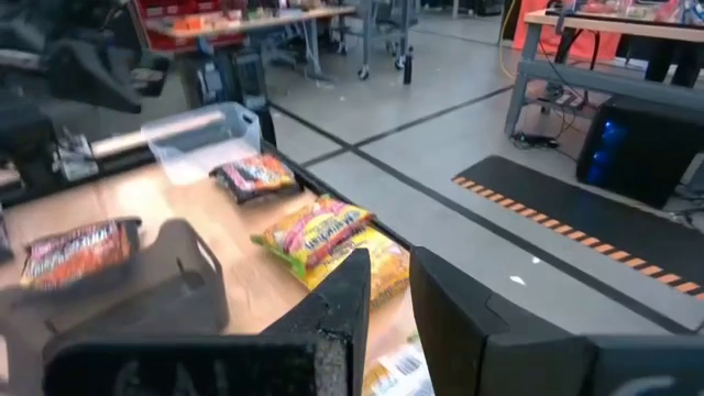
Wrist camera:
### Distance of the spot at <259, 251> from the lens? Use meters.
About 0.507 meters

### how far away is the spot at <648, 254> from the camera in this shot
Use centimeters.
About 163.3 centimeters

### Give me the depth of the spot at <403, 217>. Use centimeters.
About 192.3 centimeters

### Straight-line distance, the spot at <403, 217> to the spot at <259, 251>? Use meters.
About 1.472 meters

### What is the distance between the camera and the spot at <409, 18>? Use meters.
About 4.286 meters

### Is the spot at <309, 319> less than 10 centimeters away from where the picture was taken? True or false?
True

